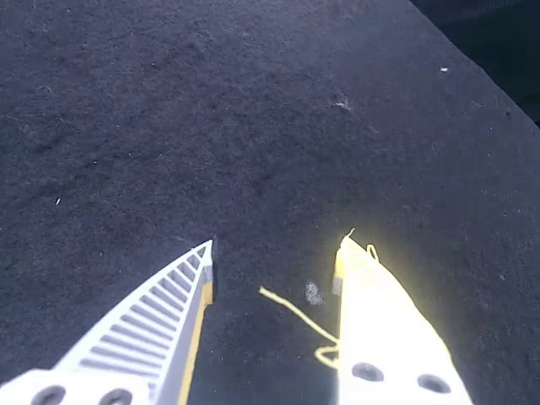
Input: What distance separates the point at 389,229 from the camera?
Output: 25 cm.
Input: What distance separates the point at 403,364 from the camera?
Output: 8 cm.
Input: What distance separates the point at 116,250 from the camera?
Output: 18 cm.
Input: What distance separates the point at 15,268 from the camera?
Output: 17 cm.
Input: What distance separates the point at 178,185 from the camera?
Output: 21 cm.
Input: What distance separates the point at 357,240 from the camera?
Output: 23 cm.
